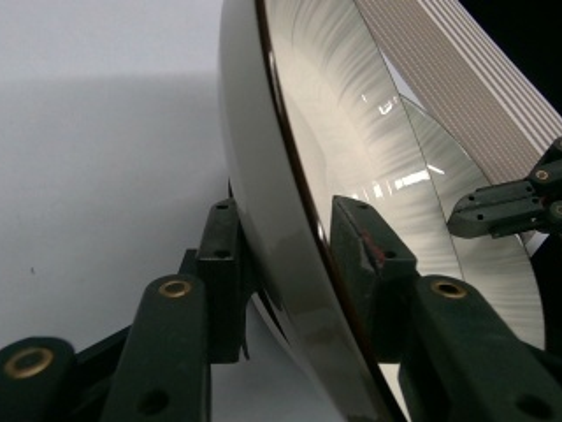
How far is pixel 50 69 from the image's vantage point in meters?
0.17

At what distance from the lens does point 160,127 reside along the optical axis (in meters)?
0.18

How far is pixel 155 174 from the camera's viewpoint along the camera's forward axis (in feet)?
0.55

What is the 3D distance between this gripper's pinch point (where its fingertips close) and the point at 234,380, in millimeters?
68

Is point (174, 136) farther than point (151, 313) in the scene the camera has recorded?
Yes

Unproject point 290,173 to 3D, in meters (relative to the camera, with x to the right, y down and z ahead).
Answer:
(0.001, -0.006, 0.066)

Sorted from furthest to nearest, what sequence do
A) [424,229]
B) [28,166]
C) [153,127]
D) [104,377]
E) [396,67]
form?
1. [396,67]
2. [424,229]
3. [153,127]
4. [28,166]
5. [104,377]

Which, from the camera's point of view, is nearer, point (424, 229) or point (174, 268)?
point (174, 268)

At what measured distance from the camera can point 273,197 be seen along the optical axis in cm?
6.9

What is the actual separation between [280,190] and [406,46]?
0.37 m

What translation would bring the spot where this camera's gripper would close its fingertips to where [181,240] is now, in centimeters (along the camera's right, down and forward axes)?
(-4.3, 0.5, 4.6)

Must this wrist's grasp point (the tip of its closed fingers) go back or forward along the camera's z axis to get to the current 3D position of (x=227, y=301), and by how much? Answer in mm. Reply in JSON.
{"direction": "back", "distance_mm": 38}

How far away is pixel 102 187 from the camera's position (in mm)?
152

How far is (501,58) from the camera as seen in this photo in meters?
0.53

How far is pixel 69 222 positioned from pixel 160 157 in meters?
0.05

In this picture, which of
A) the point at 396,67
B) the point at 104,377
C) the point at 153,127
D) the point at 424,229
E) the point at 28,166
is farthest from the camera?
the point at 396,67

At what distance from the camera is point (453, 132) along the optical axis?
1.131ft

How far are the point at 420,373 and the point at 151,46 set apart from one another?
0.674 feet

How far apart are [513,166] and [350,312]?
38.1 cm

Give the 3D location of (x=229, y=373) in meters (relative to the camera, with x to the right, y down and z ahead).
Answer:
(-0.020, 0.062, 0.145)

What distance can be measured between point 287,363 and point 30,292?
0.10m

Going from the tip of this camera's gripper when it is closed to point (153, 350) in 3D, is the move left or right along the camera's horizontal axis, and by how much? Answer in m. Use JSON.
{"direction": "left", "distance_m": 0.019}

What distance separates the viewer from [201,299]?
0.219 ft

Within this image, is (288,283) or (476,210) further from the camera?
(476,210)

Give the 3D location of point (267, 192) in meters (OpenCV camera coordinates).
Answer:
(-0.003, -0.003, 0.070)

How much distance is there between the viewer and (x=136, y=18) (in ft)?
0.69

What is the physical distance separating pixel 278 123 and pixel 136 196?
0.365 feet
